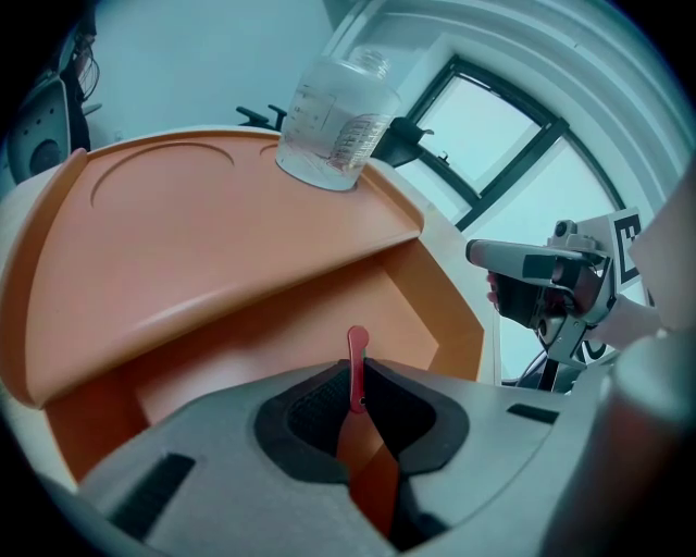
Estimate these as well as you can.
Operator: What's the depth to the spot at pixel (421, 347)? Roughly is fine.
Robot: 6 in
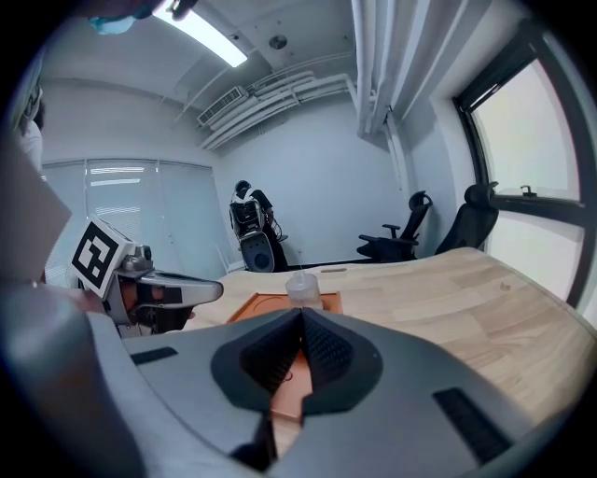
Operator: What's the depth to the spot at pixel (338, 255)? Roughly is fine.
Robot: 85 in
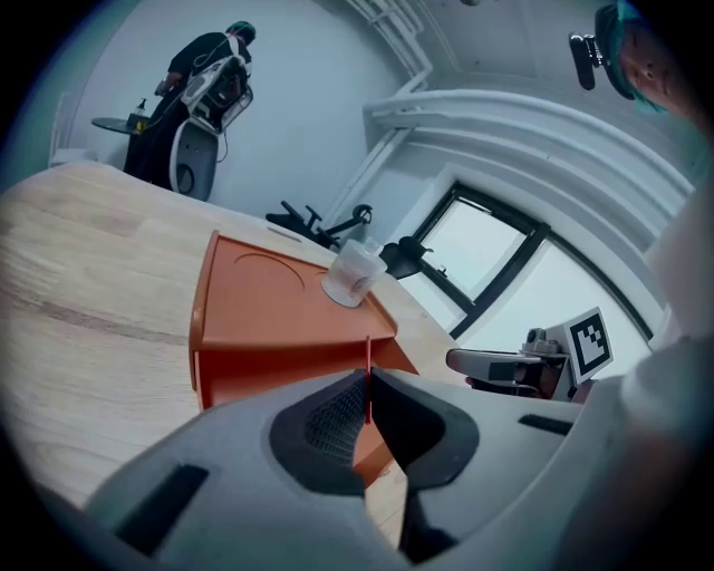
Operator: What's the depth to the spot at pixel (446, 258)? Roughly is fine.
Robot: 56 in
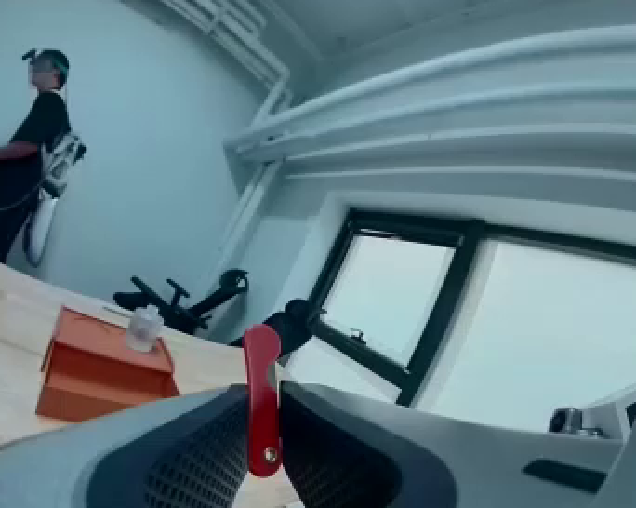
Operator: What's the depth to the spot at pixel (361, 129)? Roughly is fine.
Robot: 59 in
